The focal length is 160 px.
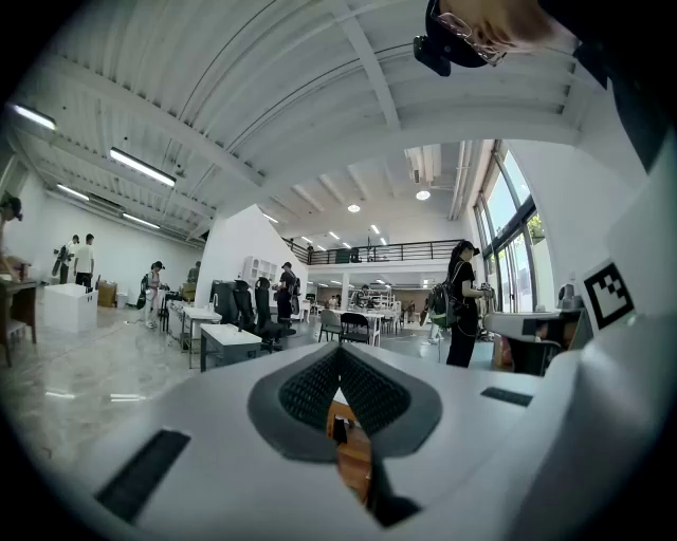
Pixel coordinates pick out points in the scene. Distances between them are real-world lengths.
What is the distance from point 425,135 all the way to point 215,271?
3866mm

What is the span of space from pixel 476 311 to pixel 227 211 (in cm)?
394.3

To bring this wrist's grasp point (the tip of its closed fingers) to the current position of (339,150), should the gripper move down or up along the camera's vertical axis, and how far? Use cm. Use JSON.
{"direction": "up", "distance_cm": 120.9}

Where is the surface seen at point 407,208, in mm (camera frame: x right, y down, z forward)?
(3145, -2674, 6663)

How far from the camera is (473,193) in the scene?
3956mm

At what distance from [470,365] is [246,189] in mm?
4448

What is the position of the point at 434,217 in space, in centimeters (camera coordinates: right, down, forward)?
(416.6, -219.9, 617.3)

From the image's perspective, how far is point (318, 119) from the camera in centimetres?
119.4

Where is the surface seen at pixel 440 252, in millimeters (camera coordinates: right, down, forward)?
(4156, -637, 5842)

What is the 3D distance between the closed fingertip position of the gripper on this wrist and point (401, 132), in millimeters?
1651

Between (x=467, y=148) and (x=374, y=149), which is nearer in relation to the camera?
(x=374, y=149)

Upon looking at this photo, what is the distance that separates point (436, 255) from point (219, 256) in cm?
712.7

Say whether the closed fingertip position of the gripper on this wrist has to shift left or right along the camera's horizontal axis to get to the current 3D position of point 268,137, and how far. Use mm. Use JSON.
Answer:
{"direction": "left", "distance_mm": 768}

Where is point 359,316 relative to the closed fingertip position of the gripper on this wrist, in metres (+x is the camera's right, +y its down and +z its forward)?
(0.291, 0.644, 2.101)

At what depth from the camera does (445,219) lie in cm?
598.6

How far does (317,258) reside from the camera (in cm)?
788.7

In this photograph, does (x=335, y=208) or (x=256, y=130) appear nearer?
(x=256, y=130)

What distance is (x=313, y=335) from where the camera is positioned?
12.257 ft

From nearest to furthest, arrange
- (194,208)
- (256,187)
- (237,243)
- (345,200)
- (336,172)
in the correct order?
1. (256,187)
2. (194,208)
3. (237,243)
4. (336,172)
5. (345,200)

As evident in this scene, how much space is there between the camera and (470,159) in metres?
3.138

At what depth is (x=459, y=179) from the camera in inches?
147.63

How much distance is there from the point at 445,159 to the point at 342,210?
17.474 ft

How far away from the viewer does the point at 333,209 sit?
27.393 ft

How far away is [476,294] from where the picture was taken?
1250 mm

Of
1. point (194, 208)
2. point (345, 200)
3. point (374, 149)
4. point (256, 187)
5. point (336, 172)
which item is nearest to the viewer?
point (374, 149)

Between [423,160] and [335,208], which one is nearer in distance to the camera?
[423,160]

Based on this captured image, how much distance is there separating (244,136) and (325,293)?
7.410m
